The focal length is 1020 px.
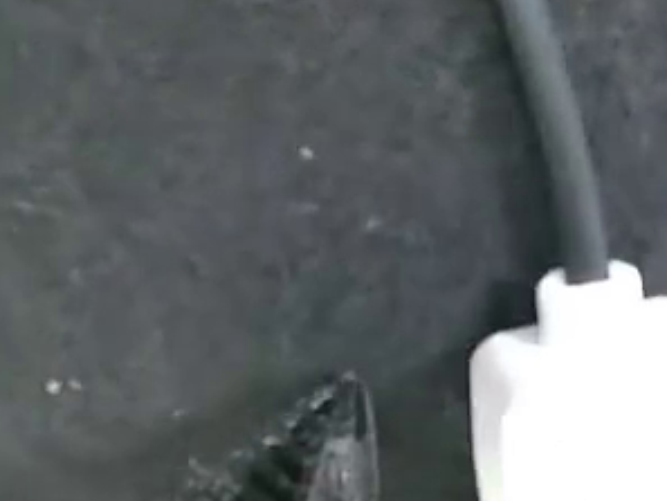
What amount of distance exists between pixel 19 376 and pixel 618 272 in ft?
0.223

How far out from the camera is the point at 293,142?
0.359 ft

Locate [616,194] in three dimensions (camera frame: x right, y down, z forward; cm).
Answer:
(3.3, -0.7, 11.5)

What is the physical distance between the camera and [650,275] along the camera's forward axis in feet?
0.394

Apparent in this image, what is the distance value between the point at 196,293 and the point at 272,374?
0.014m

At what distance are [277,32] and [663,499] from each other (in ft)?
0.206

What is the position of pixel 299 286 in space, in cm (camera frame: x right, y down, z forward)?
(-0.4, 0.4, 11.7)

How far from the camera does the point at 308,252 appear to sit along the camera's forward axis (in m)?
0.115

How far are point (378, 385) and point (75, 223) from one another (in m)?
0.039

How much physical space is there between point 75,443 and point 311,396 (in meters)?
0.027

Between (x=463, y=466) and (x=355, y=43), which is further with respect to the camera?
(x=463, y=466)

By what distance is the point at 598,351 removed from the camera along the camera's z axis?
0.105m

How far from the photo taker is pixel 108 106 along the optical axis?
0.348 feet

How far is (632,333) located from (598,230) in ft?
0.044

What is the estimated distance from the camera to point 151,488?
12.6 cm

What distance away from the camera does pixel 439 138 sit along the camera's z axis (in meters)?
0.110

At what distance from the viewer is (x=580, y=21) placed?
4.17 inches

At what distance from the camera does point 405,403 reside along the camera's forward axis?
0.125 m

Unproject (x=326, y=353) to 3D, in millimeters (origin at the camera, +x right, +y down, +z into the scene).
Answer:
(-1, 12, 121)
